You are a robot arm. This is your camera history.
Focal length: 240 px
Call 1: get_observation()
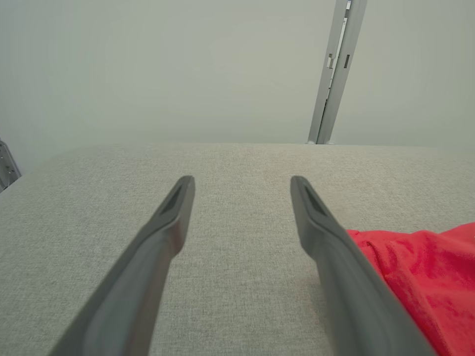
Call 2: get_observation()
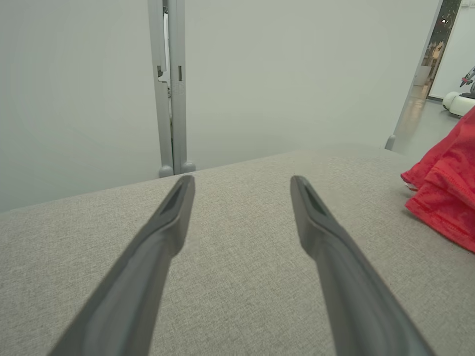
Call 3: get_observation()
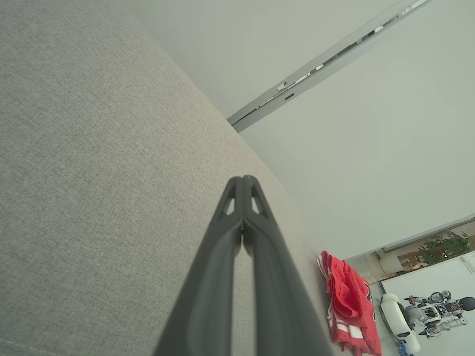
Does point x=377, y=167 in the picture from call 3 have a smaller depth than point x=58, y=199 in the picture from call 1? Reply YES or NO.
NO.

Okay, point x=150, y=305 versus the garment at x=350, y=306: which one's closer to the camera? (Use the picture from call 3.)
Point x=150, y=305.

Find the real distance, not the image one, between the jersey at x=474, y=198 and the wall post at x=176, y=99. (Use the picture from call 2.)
588 millimetres.

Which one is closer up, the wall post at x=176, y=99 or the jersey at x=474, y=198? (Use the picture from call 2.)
The jersey.

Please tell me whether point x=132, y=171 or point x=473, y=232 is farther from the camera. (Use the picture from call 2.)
Point x=132, y=171.

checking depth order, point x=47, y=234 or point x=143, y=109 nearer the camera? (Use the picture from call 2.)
Point x=47, y=234.

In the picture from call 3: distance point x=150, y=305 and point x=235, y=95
724 millimetres.

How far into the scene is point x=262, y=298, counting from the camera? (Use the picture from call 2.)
201 millimetres.

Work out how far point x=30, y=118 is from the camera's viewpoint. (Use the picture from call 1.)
687 millimetres.

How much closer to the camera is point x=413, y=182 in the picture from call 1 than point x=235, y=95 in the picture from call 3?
461 millimetres.

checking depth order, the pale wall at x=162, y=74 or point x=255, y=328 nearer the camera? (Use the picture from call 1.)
Point x=255, y=328.

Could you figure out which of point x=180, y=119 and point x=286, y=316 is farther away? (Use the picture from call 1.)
Point x=180, y=119.

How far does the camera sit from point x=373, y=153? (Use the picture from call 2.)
539 millimetres.

